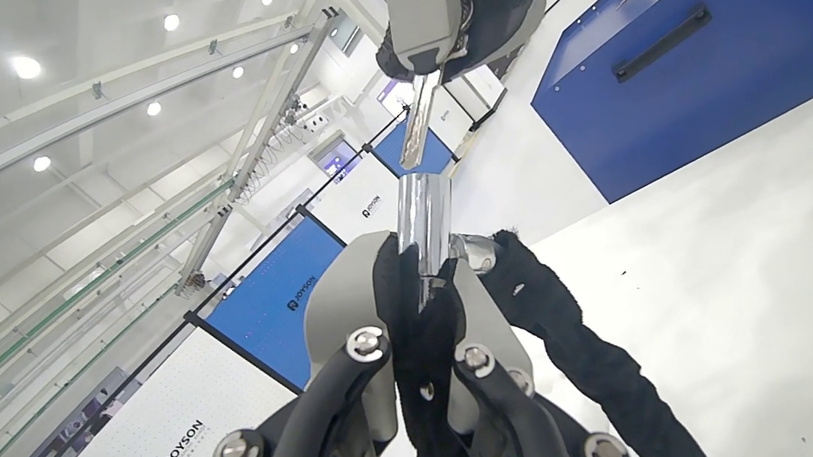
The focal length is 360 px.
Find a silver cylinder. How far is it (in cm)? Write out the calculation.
Position in the image: (423, 196)
Endpoints: (422, 308), (425, 173)
Apparent size = sqrt((425 - 422)^2 + (308 - 173)^2) = 135 px
Real size ≈ 4.6 cm
Distance from the camera = focal length * real size / apparent size = 360 * 4.6 / 135 = 12.3 cm
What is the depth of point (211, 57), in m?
4.502
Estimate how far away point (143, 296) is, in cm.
521.5
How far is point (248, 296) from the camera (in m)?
2.933
